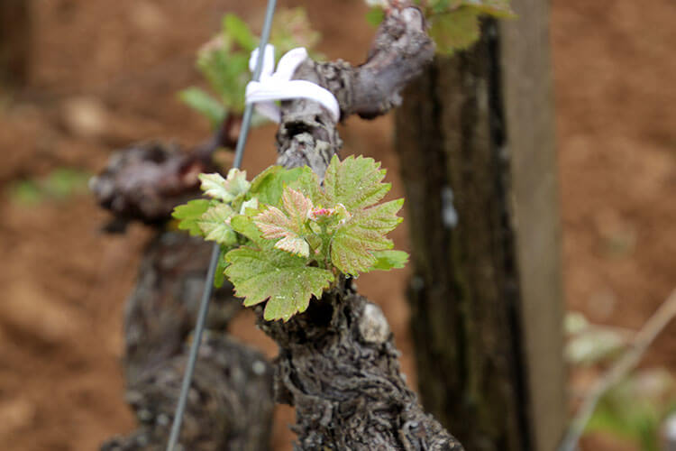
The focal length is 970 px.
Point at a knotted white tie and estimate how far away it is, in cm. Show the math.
Position in the image: (285, 85)
Edges: (249, 69), (339, 106)
Span in pixels = √((339 - 249)² + (106 - 69)²) = 97 px
Physical span ≈ 4.5 cm
Distance = focal length · physical span / span in pixels = 970 · 4.5 / 97 = 45.0 cm
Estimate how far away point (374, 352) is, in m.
0.431
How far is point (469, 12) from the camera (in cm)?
50.0
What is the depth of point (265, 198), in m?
0.408
